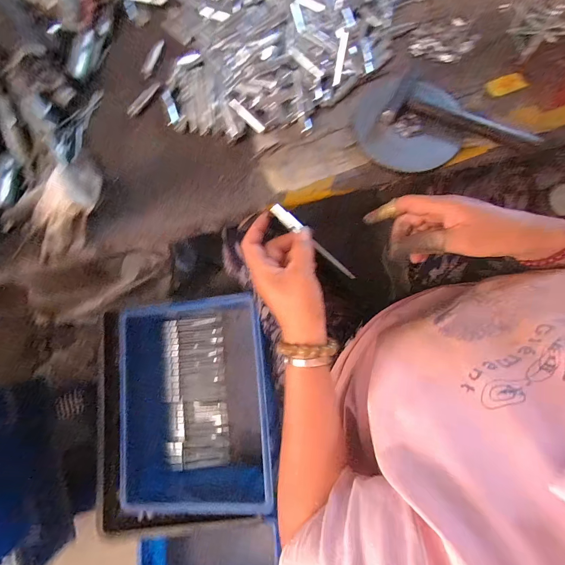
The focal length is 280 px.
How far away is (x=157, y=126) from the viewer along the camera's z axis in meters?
0.361

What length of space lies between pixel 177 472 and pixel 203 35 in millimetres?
712

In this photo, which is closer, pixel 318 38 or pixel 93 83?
pixel 318 38

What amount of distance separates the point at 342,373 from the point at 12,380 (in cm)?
98.9

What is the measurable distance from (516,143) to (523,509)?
37.6 cm

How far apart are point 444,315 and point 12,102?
54.4 centimetres

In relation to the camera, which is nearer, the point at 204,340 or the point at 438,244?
the point at 438,244

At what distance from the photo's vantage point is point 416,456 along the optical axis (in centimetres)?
20.4

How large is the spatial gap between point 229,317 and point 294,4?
510 mm

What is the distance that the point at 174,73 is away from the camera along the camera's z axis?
0.370 meters

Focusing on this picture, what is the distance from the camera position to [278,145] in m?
0.345

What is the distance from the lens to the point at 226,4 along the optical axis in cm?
37.5

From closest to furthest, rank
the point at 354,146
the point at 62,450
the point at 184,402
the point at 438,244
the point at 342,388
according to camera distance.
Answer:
the point at 438,244
the point at 354,146
the point at 342,388
the point at 184,402
the point at 62,450

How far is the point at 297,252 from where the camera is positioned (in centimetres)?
31.2

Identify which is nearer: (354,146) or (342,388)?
(354,146)

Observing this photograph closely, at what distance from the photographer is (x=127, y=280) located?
68.1cm

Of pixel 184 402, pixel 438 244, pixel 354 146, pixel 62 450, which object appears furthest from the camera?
pixel 62 450

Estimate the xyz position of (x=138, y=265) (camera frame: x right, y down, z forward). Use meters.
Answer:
(-0.351, -0.042, 0.691)

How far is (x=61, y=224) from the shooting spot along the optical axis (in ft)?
0.979

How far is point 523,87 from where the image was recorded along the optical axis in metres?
0.366

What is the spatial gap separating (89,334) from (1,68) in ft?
2.059

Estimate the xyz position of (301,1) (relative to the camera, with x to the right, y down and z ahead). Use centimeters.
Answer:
(2.4, -35.7, 36.1)

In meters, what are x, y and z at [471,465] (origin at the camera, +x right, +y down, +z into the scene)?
(0.114, 0.111, 0.172)
